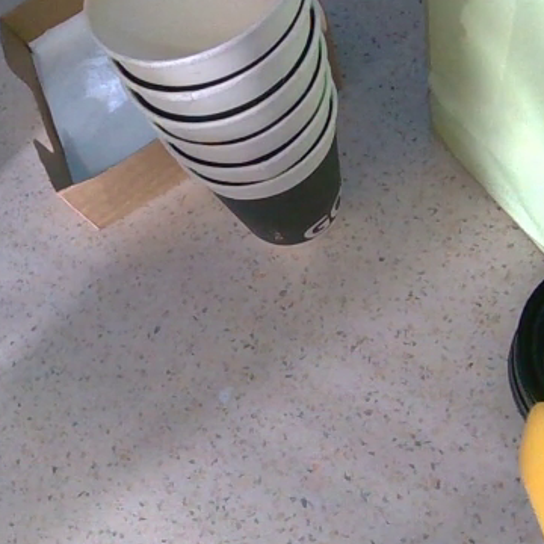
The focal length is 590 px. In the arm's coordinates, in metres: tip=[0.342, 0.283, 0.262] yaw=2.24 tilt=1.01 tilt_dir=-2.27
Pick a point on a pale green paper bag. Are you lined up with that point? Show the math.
Pale green paper bag: at (534, 29)
Going straight down, the gripper lands at: (375, 518)
Error right in the image ≈ 0.094 m
Error up in the image ≈ 0.154 m
Image right, in the arm's axes = (cos(yaw), sin(yaw)) = (cos(2.24), sin(2.24)) = (-0.620, 0.784)
Image up, in the arm's axes = (-sin(yaw), cos(yaw)) = (-0.784, -0.620)
Move = error right × image right + error up × image up = 0.094 × (-0.620, 0.784) + 0.154 × (-0.784, -0.620) = (-0.179, -0.022) m
Target = tip + move = (0.342, 0.283) + (-0.179, -0.022) = (0.163, 0.261) m
Length of the move = √((-0.179)² + (-0.022)²) = 0.180 m
Lined up (within 0.02 m)? 0.180 ≥ 0.02, so no
